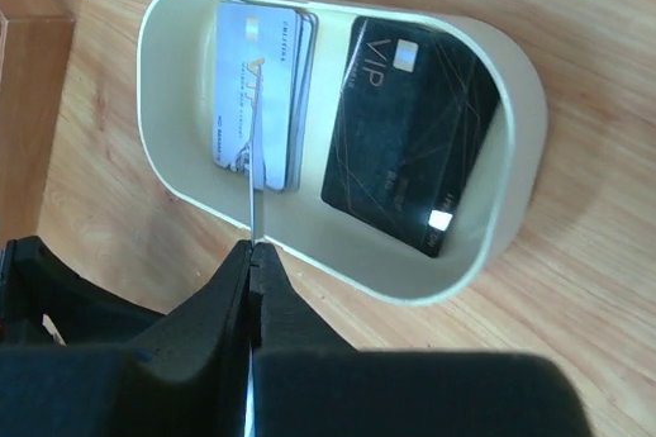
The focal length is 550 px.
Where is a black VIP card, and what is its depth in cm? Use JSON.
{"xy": [419, 96], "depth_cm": 21.1}
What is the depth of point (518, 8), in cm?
19.0
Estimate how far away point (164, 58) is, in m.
0.282
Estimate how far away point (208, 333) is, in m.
0.083
